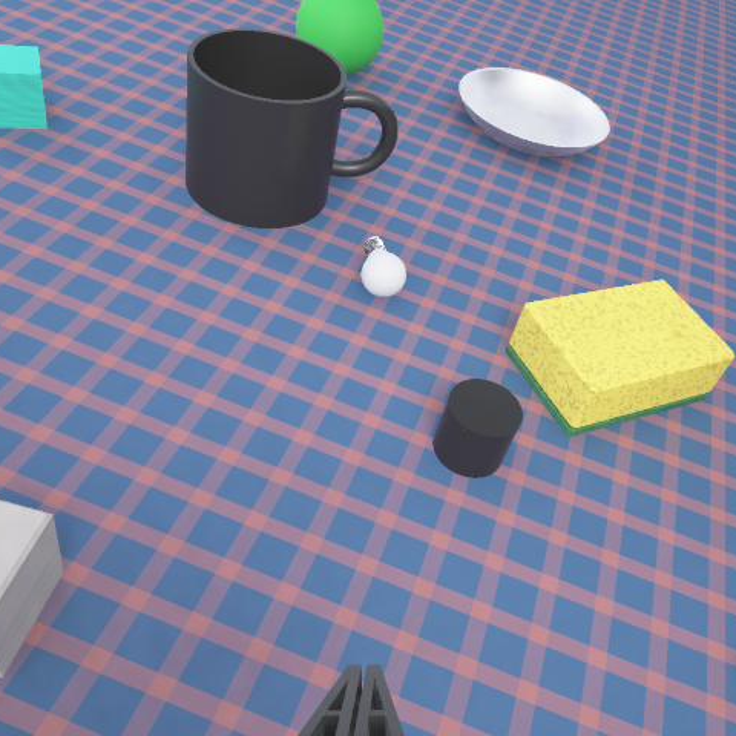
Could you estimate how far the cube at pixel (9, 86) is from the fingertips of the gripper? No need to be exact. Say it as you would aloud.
forty-three centimetres
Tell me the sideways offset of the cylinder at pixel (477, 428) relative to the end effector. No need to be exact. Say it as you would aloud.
right four centimetres
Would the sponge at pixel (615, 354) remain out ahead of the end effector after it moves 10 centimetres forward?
yes
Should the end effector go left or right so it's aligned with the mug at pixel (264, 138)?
left
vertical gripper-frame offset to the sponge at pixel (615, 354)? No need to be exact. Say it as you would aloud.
up eight centimetres
